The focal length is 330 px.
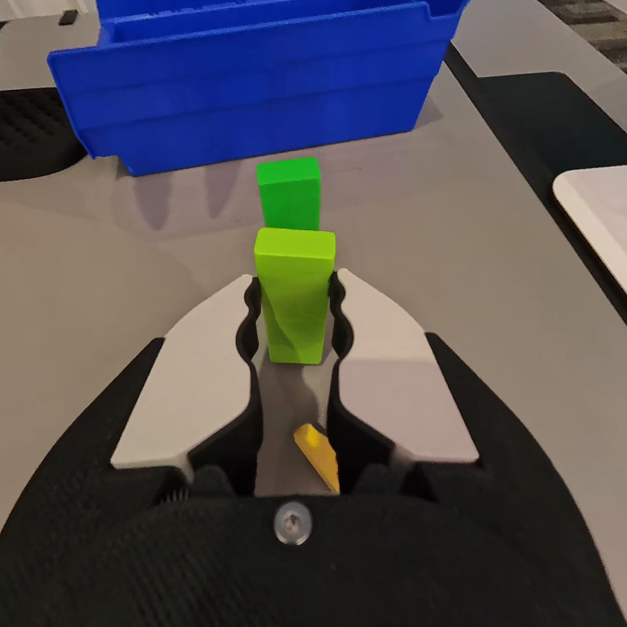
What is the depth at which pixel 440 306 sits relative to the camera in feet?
0.72

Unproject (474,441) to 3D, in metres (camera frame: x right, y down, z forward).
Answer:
(0.033, 0.026, 0.069)

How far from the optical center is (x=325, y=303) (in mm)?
140

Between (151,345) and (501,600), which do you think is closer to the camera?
(501,600)

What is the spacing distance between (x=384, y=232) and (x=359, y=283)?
0.473ft

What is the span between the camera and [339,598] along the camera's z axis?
0.04 metres

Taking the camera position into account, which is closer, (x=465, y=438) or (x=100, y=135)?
(x=465, y=438)

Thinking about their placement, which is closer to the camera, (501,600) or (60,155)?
(501,600)

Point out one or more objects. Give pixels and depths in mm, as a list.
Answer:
- desk (36, 306): 215 mm
- darker green pillar (289, 193): 152 mm
- blue bin (255, 104): 242 mm
- yellow arch block (317, 453): 162 mm
- lime pillar block (295, 293): 134 mm

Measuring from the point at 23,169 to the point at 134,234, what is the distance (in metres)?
0.13

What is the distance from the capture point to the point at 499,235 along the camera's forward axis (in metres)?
0.25

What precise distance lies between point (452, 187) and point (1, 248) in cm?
36.2

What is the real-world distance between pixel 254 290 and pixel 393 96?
24.5 cm

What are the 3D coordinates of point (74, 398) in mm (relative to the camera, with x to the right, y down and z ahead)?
(-139, 49, 187)

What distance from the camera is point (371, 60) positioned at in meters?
0.23

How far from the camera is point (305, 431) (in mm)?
157

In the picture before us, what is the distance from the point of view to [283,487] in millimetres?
169

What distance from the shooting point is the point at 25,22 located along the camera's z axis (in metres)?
0.43
